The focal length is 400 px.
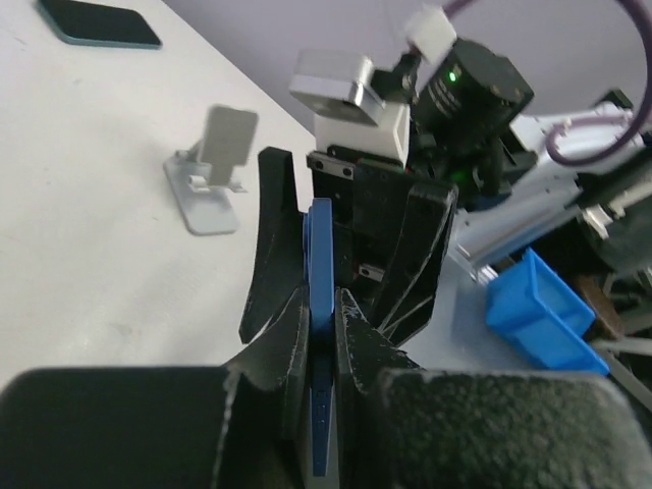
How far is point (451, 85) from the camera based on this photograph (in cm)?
24.3

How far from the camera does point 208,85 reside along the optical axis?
621mm

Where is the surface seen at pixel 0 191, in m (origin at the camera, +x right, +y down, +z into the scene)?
(-0.291, -0.053, 0.350)

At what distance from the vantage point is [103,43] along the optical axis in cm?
51.8

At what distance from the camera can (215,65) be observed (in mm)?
660

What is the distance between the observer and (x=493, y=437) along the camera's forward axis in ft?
0.10

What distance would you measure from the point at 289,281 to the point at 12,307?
230 mm

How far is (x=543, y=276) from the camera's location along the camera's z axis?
0.81 meters

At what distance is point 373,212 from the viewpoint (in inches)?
9.56

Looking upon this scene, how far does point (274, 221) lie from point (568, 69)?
24.14 inches

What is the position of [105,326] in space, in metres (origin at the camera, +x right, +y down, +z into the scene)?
(-0.194, 0.066, 0.345)

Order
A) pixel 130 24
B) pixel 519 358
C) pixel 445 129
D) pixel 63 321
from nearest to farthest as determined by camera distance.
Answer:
pixel 445 129 < pixel 63 321 < pixel 130 24 < pixel 519 358

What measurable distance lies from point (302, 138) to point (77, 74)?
34.6 cm

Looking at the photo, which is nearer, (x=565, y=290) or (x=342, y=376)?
(x=342, y=376)

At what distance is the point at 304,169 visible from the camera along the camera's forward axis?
661mm

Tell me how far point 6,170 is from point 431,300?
0.39 m

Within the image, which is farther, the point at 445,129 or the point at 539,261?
the point at 539,261
